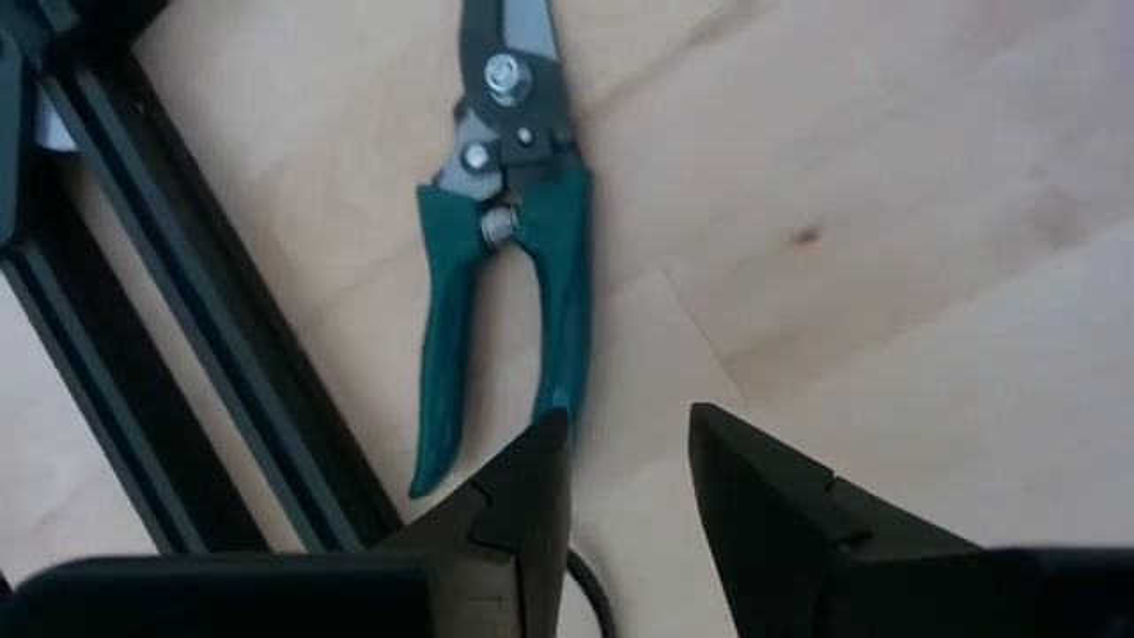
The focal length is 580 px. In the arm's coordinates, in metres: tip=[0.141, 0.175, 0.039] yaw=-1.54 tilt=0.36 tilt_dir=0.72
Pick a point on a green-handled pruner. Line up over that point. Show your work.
Green-handled pruner: pixel (505, 195)
Going straight down, the gripper lands at: (652, 380)
Offset right in the picture: about -0.039 m
Offset up in the picture: about 0.051 m
Picture right, in the arm's axes = (cos(yaw), sin(yaw)) = (cos(-1.54), sin(-1.54)) = (0.031, -1.000)
Picture up, in the arm's axes = (-sin(yaw), cos(yaw)) = (1.000, 0.031)
Move = offset right * picture right + offset up * picture up = -0.039 * (0.031, -1.000) + 0.051 * (1.000, 0.031) = (0.050, 0.041) m
New position = tip + move = (0.141, 0.175) + (0.050, 0.041) = (0.191, 0.216) m
Distance to move = sqrt(0.050^2 + 0.041^2) = 0.065 m
Lined up before moving (within 0.02 m)? 0.065 >= 0.02, so no
